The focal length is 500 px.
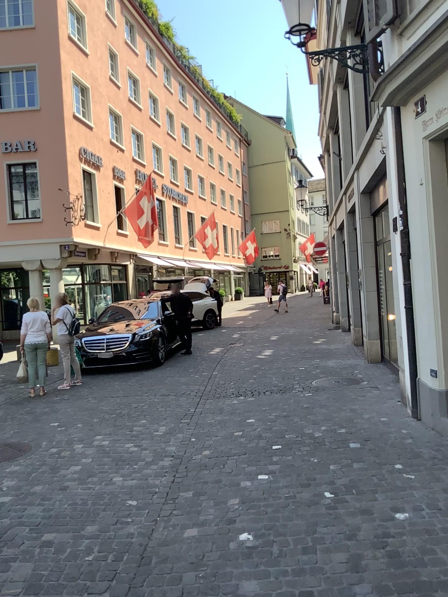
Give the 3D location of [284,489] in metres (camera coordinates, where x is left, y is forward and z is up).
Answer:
(-0.44, 3.68, -1.43)

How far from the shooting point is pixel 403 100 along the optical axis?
484cm

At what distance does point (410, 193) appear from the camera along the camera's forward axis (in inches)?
192

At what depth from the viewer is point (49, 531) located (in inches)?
130

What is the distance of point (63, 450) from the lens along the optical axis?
4.94 meters

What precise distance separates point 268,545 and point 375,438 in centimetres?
205

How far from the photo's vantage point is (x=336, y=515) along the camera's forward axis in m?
3.21

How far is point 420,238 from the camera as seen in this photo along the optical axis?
15.3 ft

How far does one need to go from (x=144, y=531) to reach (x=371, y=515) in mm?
1464

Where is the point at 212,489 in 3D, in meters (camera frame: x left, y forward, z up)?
(0.10, 3.80, -1.48)

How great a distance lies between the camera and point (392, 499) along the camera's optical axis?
3.37 meters

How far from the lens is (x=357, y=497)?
3.45m

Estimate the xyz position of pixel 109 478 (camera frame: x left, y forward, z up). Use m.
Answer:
(0.97, 4.19, -1.53)

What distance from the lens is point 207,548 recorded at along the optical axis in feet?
9.79
